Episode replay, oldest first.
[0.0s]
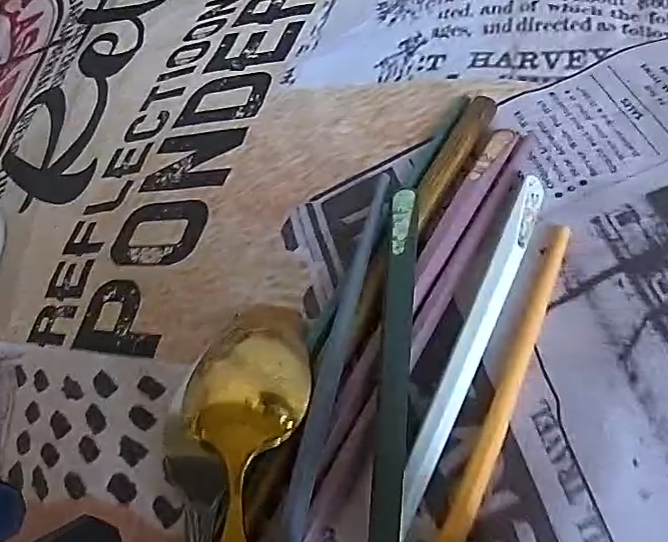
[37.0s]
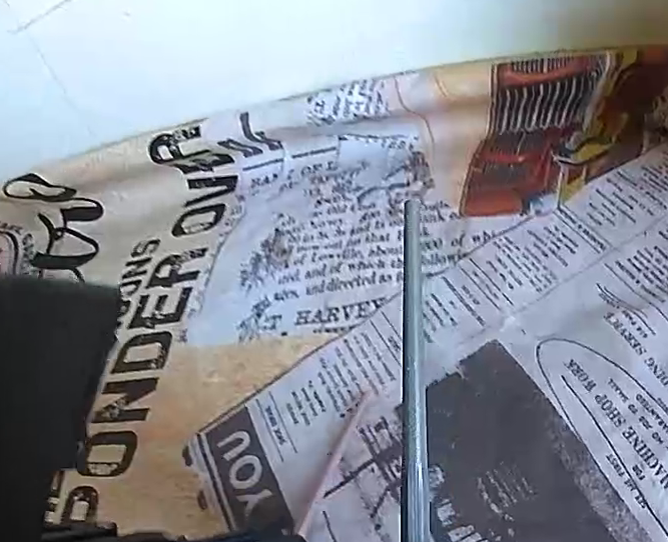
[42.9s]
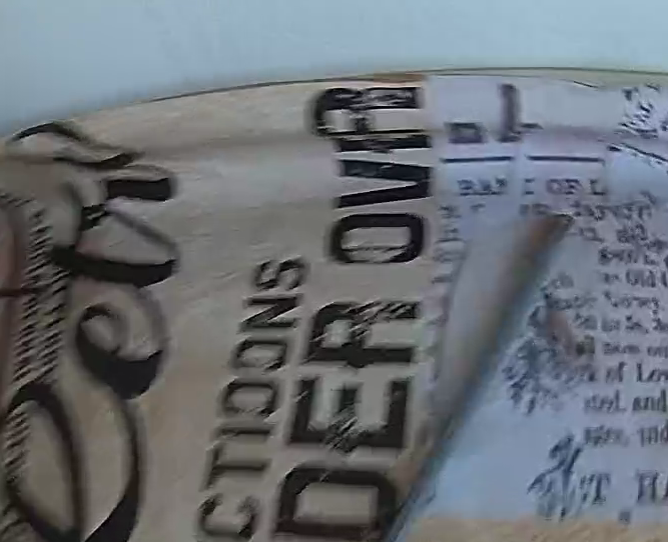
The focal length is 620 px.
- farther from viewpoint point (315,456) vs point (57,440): Point (57,440).
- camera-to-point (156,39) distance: 254 millimeters.
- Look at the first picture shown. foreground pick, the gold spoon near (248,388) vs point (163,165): The gold spoon near (248,388).
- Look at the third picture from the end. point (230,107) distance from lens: 239 millimeters.
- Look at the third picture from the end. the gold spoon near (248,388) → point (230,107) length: 133 millimeters.
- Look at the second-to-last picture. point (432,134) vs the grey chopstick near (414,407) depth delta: 249 millimeters.
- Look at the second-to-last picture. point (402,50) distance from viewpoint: 367 millimeters.
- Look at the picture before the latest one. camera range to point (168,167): 431 millimeters.
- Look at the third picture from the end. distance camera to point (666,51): 177 millimeters.
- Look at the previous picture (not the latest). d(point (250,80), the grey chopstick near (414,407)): 314 millimeters.
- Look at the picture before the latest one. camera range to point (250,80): 400 millimeters.
